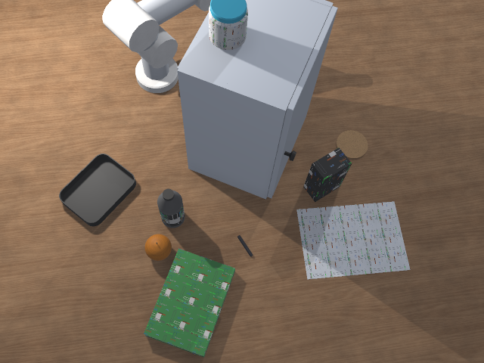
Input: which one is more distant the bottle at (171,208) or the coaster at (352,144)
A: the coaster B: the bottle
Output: A: the coaster
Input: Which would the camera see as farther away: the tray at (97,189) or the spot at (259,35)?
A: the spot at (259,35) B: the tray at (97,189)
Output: B: the tray at (97,189)
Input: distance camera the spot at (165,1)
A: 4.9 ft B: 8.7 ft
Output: A: 4.9 ft
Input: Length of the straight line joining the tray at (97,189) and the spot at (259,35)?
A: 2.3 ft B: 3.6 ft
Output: A: 2.3 ft
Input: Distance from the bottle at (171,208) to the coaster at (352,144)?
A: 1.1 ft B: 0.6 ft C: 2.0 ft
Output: C: 2.0 ft
